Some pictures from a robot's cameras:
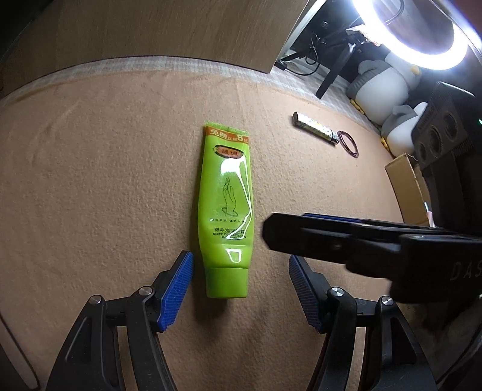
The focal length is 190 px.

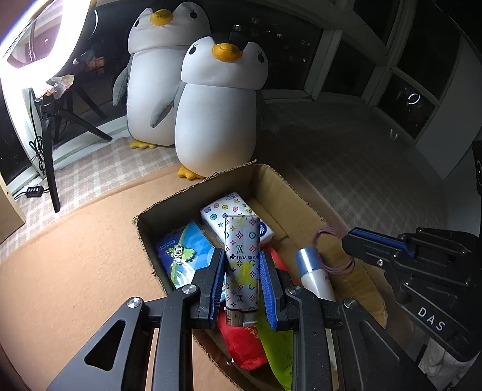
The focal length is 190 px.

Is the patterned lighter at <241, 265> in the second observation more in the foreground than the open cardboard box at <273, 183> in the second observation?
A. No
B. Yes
B
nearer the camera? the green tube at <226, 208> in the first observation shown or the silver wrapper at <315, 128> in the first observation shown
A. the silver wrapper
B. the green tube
B
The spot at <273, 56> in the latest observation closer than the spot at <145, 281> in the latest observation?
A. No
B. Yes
A
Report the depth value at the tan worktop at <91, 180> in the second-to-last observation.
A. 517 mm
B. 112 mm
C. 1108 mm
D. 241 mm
B
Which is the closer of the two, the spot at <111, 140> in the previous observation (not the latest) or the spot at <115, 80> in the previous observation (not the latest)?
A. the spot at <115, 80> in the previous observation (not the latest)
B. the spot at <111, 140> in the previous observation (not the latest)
B
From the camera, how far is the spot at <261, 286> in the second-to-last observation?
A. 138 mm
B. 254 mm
A
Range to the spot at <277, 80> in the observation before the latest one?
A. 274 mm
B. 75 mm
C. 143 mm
A
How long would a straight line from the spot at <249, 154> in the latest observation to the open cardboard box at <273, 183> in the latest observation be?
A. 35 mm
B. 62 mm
B
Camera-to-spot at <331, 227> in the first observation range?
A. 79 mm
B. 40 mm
A
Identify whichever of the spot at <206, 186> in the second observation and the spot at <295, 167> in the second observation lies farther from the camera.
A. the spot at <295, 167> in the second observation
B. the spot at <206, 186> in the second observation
A
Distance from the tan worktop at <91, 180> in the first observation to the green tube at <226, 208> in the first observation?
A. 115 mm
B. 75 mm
A
